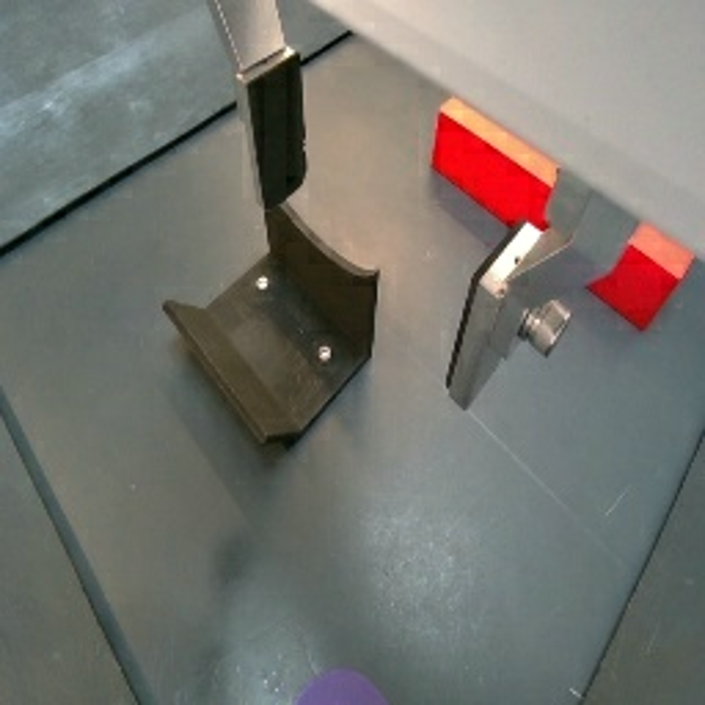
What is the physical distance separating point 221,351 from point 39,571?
148 millimetres

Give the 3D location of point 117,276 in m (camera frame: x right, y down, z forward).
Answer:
(-0.202, -0.050, 0.379)

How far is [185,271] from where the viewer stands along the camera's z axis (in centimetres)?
38.2

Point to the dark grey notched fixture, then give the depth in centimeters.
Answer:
[276, 345], 34.0 centimeters

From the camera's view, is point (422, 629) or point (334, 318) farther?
point (334, 318)

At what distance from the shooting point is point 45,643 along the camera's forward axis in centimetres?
22.7

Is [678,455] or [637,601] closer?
[637,601]

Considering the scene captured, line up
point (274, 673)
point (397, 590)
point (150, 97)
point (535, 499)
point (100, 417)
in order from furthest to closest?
point (150, 97), point (100, 417), point (535, 499), point (397, 590), point (274, 673)

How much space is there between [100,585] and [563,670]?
11.22 inches

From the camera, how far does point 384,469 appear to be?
0.30 metres

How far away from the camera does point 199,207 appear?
0.42 meters

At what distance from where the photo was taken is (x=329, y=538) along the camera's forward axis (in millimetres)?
283

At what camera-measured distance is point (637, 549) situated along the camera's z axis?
28.1cm

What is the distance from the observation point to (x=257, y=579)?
10.68 inches

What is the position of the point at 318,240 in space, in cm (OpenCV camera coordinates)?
(-2.0, -6.2, 32.0)

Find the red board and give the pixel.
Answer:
(497,161)

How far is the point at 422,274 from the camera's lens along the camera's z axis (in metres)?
0.38

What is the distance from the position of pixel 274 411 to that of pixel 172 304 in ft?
0.33

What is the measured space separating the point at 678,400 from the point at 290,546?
306mm
